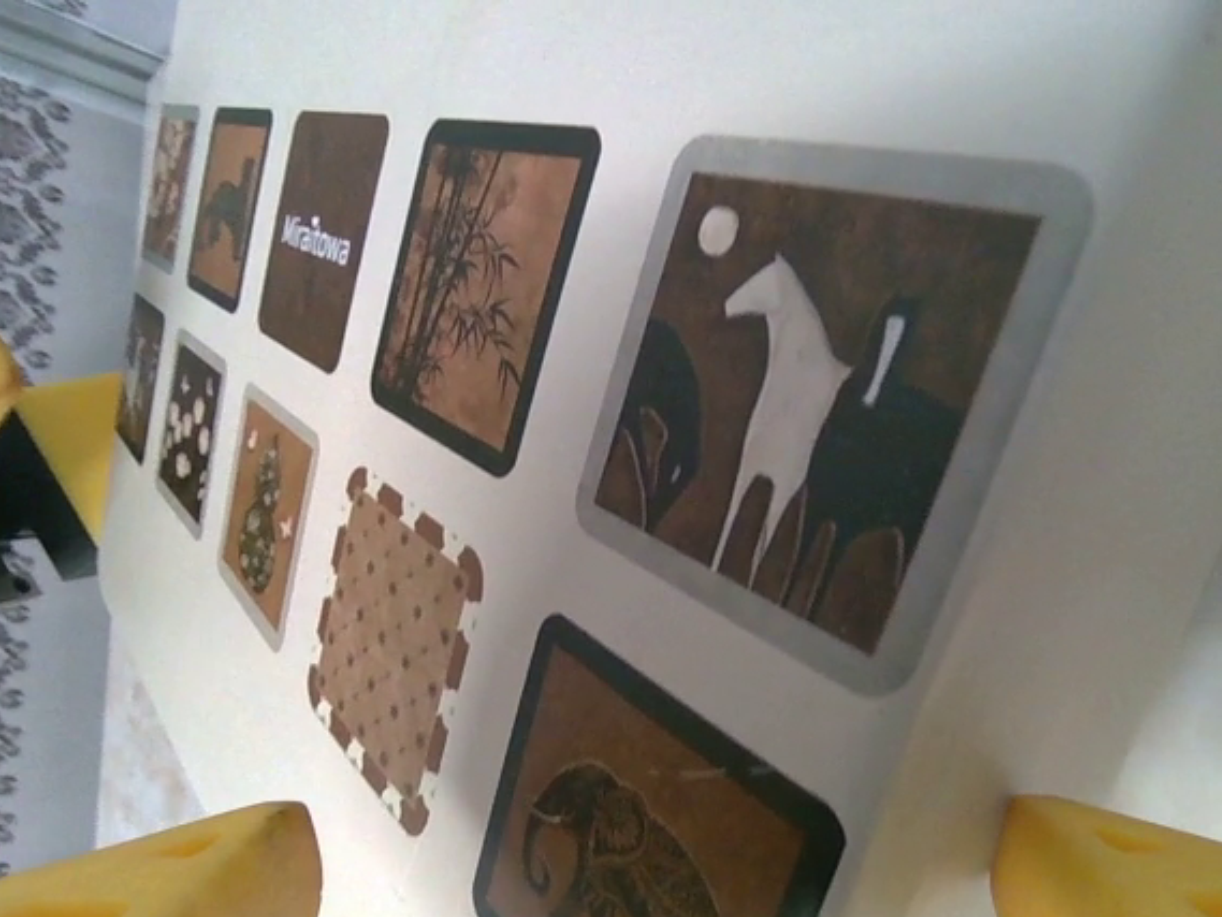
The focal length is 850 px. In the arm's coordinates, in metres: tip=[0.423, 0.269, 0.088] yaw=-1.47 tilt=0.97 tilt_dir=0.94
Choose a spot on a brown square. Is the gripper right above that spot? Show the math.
Brown square: at (338, 149)
Spot straight below the gripper: (652, 843)
Offset right in the image ≈ -0.052 m
Offset up in the image ≈ 0.099 m
Image right, in the arm's axes = (cos(yaw), sin(yaw)) = (cos(-1.47), sin(-1.47)) = (0.101, -0.995)
Image up, in the arm's axes = (-sin(yaw), cos(yaw)) = (0.995, 0.101)
Move = offset right × image right + offset up × image up = -0.052 × (0.101, -0.995) + 0.099 × (0.995, 0.101) = (0.093, 0.062) m
Goal = tip + move = (0.423, 0.269) + (0.093, 0.062) = (0.516, 0.331) m
Distance to move = √(0.093² + 0.062²) = 0.112 m
Lined up (within 0.02 m)? 0.112 ≥ 0.02, so no
